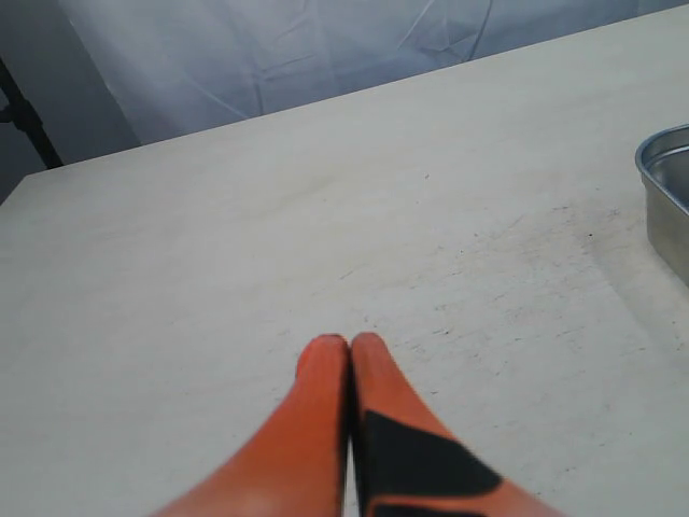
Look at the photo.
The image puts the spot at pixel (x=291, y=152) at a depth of 22.7 in.
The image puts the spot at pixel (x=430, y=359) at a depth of 12.4 in.
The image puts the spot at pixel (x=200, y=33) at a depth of 26.3 in.
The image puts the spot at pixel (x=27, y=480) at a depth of 12.3 in.
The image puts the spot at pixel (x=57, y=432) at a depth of 13.3 in.
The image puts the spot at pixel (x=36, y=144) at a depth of 28.4 in.
